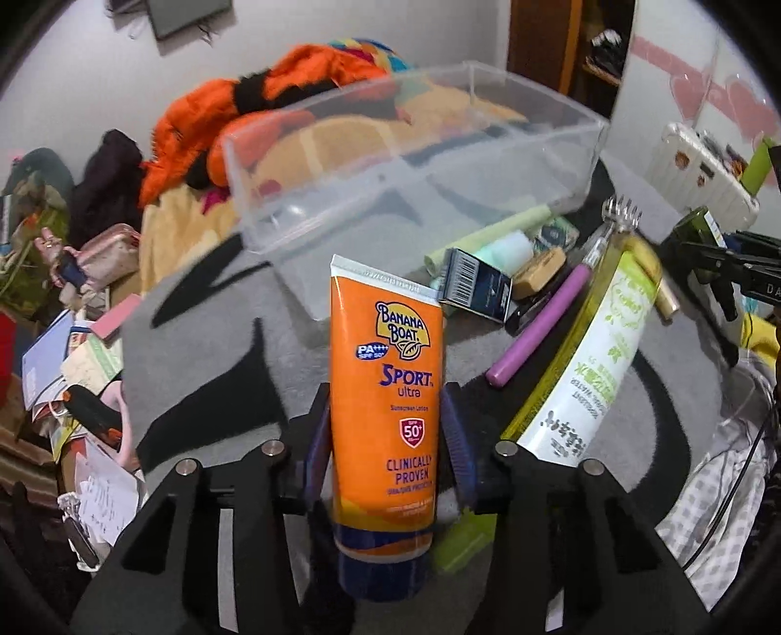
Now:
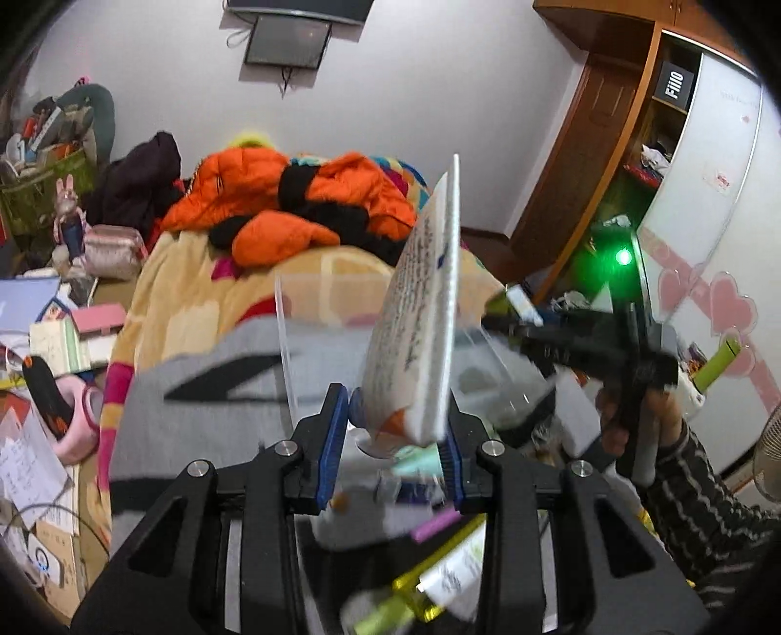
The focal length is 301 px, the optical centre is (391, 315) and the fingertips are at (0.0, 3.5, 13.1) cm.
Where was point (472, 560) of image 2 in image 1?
[583, 389]
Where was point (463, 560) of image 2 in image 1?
[573, 393]
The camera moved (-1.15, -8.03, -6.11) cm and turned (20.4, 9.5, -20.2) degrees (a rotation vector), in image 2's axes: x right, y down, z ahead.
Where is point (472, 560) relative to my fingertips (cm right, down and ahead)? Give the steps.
In image 1: (583, 389)
Lens distortion: too large to triangulate
Estimated depth ≈ 15.9 cm
Right of the camera ≈ 5.9 cm
Down from the camera ≈ 17.9 cm
From the fingertips = (right, down, depth) - fingertips = (5.9, 17.9, 15.9) - (0.0, 3.5, 13.1) = (5.9, 14.4, 2.8) cm
Between the fingers? no
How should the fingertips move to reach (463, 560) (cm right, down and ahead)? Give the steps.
In image 1: (573, 393)
Lens distortion: too large to triangulate
Estimated depth ≈ 15.9 cm
Right of the camera ≈ 5.2 cm
Down from the camera ≈ 17.7 cm
From the fingertips = (right, down, depth) - fingertips = (5.2, 17.7, 15.9) - (0.0, 3.5, 13.1) = (5.2, 14.2, 2.8) cm
Between the fingers? no
